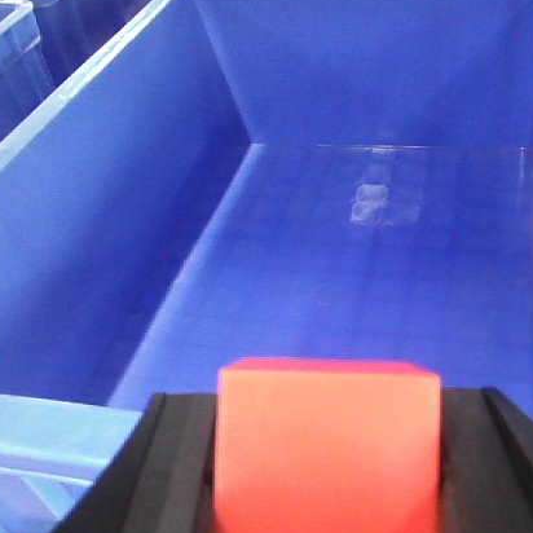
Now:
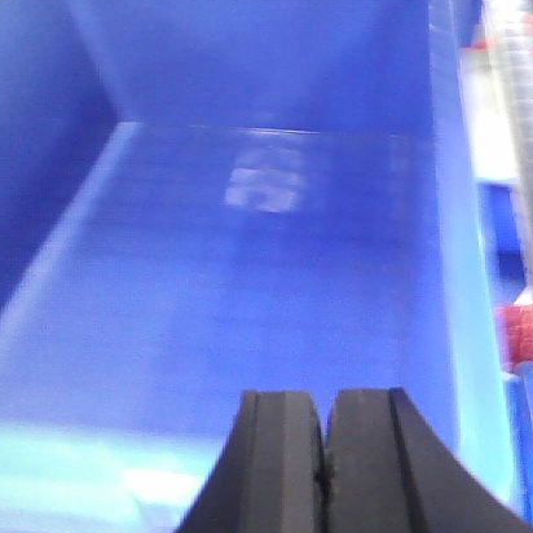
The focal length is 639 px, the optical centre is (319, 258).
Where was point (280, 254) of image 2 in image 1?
[406, 267]
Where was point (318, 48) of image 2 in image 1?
[444, 63]
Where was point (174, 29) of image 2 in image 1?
[303, 52]
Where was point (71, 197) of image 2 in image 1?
[208, 214]
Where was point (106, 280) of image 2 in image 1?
[242, 290]
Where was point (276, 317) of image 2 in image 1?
[405, 329]
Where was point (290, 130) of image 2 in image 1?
[413, 145]
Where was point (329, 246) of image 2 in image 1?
[456, 259]
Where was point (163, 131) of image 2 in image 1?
[290, 150]
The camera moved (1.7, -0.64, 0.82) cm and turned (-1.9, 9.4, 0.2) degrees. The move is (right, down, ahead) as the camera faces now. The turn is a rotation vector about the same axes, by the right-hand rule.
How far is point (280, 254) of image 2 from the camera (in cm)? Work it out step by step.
Match in image 1: (406, 267)
Lens distortion: small
Without the rotation = (406, 267) rotated by (1.9, -9.4, -0.2) degrees = (301, 246)
Parallax in x = 301 − 280 = 21 px
Pixels from centre = 301 − 319 = -18 px
Depth = (focal length × move right − pixels from centre × move ahead) / parallax = (639 × 1.7 − (-18) × 0.82) / 21 = (1086.3 − (-14.76)) / 21 = 1101.06 / 21 = 52.4 cm
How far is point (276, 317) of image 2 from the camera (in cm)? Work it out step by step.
Match in image 1: (405, 329)
Lens distortion: small
Without the rotation = (405, 329) rotated by (1.9, -9.4, -0.2) degrees = (300, 307)
Parallax in x = 300 − 276 = 24 px
Pixels from centre = 300 − 319 = -19 px
Depth = (focal length × move right − pixels from centre × move ahead) / parallax = (639 × 1.7 − (-19) × 0.82) / 24 = (1086.3 − (-15.58)) / 24 = 1101.88 / 24 = 45.9 cm
